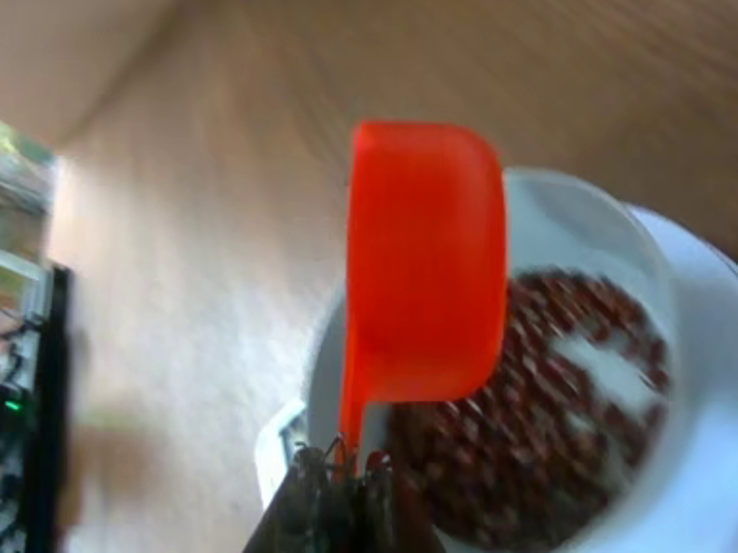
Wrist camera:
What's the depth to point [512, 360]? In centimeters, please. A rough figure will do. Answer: Around 21 cm.
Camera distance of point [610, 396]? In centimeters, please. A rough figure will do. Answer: That's 19 cm.
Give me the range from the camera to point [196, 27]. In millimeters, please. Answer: Close to 747 mm.
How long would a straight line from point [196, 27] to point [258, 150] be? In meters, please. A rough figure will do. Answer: 0.34 m
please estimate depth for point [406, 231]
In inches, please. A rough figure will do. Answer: Its depth is about 4 in.
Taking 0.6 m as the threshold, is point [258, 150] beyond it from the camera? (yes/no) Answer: no
